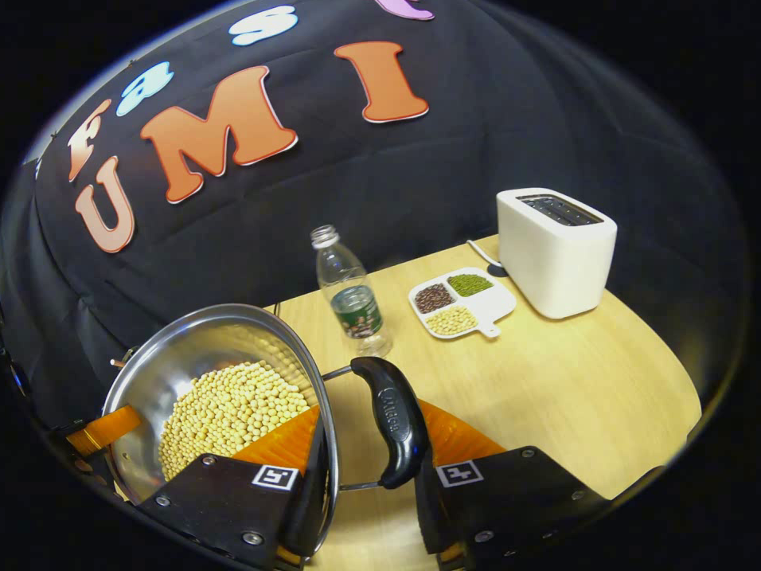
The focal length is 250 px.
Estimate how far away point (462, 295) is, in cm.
43.0
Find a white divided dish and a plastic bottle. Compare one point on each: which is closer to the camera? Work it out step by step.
White divided dish: at (490, 303), depth ~ 39.1 cm
Plastic bottle: at (341, 273), depth ~ 31.1 cm
Compare the depths: 31.1 < 39.1
Closer: plastic bottle
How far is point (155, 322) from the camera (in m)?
0.716
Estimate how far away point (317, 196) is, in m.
0.565
